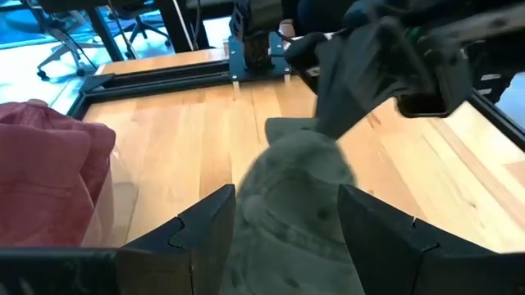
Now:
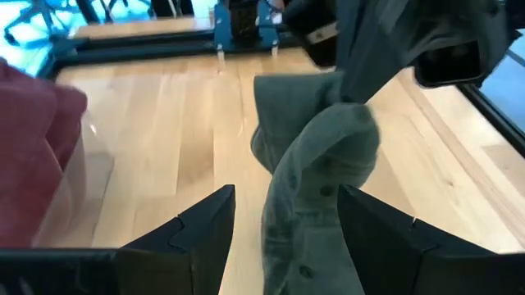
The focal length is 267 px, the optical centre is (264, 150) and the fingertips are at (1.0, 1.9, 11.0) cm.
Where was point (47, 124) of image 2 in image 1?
[82, 163]
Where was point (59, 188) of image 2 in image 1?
[91, 220]
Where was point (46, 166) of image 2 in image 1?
[80, 201]
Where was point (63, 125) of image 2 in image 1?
[94, 161]
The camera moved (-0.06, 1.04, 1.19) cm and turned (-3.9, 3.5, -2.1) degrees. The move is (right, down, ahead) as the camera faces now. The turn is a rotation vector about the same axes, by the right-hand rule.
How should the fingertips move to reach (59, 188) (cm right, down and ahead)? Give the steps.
In image 1: (91, 220)
Lens distortion: small
Corrected for the turn = (91, 220) rotated by (3.9, -3.5, 2.1) degrees = (67, 197)
Parallax in y = 197 − 188 = 9 px, too small to triangulate
Estimated depth ≈ 26.6 cm
Right of the camera ≈ -20.8 cm
Down from the camera ≈ 3.8 cm
Offset = (right, down, depth) − fingertips = (-20.8, 3.8, 26.6) − (1.0, 1.9, 11.0) = (-21.8, 1.9, 15.6) cm
Between the fingers? no
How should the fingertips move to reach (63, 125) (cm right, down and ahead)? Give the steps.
In image 1: (94, 161)
Lens distortion: small
Corrected for the turn = (94, 161) rotated by (3.9, -3.5, 2.1) degrees = (70, 136)
Parallax in y = 136 − 125 = 11 px
Pixels from centre = 136 − 150 = -14 px
Depth = (focal length × move down − pixels from centre × move ahead) ÷ parallax = (267 × 1.04 − (-14) × 1.19) ÷ 11 = (277.68 − (-16.66)) ÷ 11 = 294.34 ÷ 11 = 26.8 cm
Right of the camera ≈ -20.5 cm
Down from the camera ≈ -2.5 cm
Offset = (right, down, depth) − fingertips = (-20.5, -2.5, 26.8) − (1.0, 1.9, 11.0) = (-21.5, -4.4, 15.8) cm
Between the fingers? no
